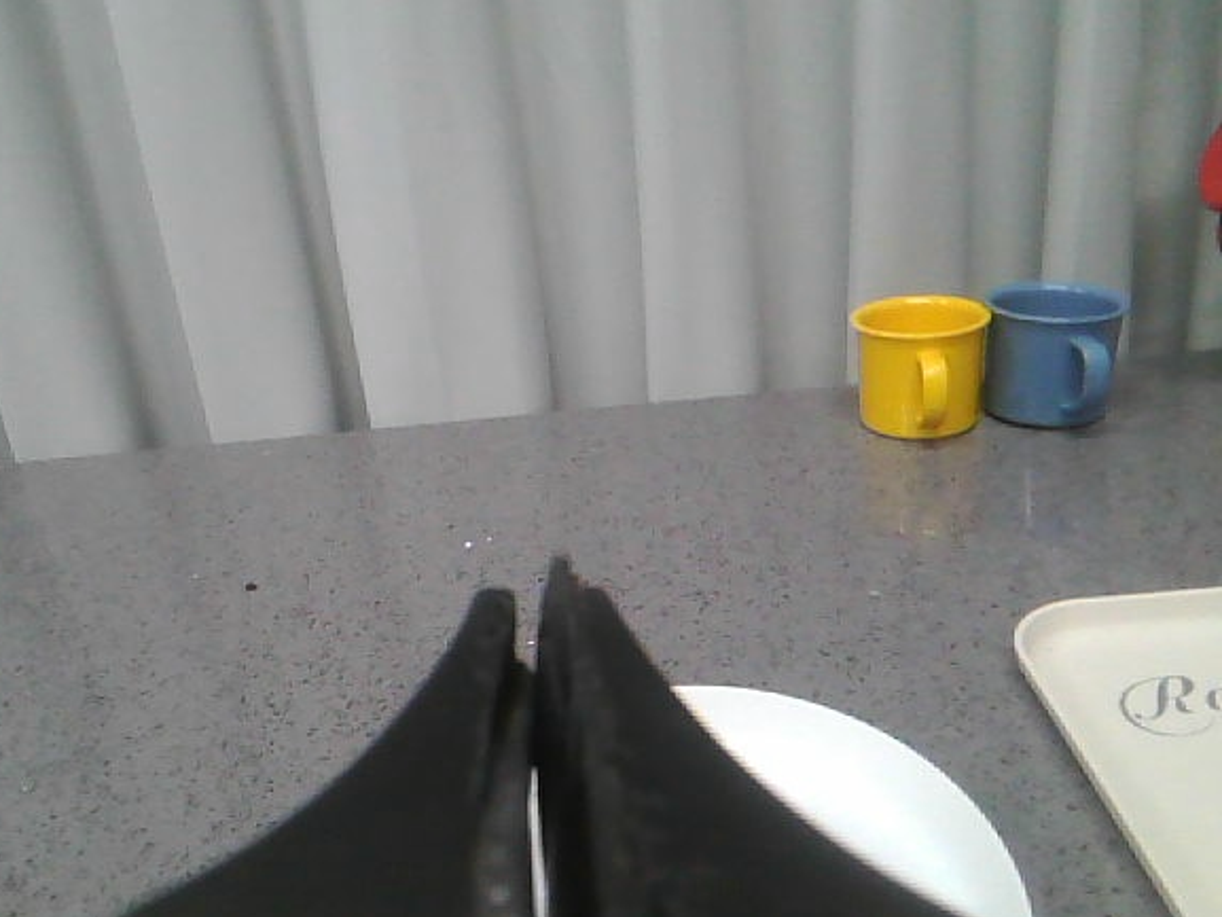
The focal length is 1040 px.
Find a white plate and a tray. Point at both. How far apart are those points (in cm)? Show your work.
White plate: at (837, 769), depth ≈ 35.3 cm
Tray: at (1125, 668), depth ≈ 39.5 cm
Gap in the image plane ≈ 12.3 cm
Depth gap = 39.5 − 35.3 = 4.2 cm
Straight-line distance = √(gap in the image plane² + depth gap²) = √(12.3² + 4.2²) = 13.0 cm
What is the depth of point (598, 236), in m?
0.684
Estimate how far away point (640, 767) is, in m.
0.078
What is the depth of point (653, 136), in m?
0.645
